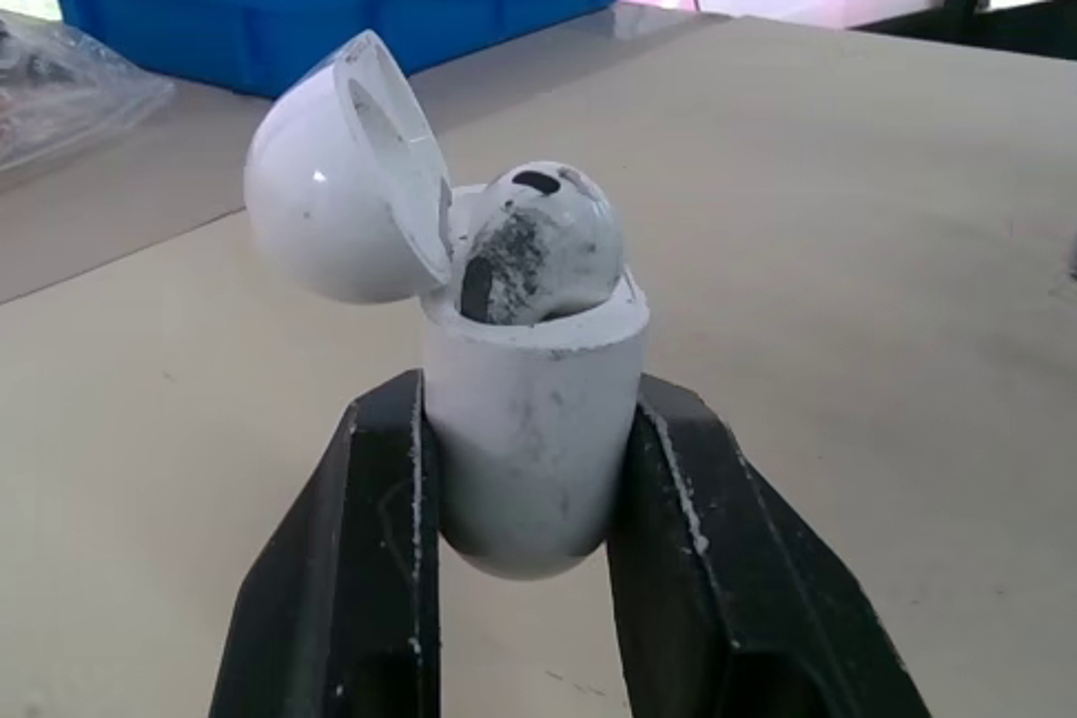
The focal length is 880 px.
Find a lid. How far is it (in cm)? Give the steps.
Pixel: (344, 178)
Endpoints: (294, 87), (399, 297)
Size in pixels = √((399 - 294)² + (297 - 87)²) = 235 px
Actual size ≈ 1.9 cm
Depth = focal length · actual size / size in pixels = 880 · 1.9 / 235 = 7.1 cm
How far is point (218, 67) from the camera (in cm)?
45.3
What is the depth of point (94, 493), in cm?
18.7
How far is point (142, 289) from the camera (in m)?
0.270
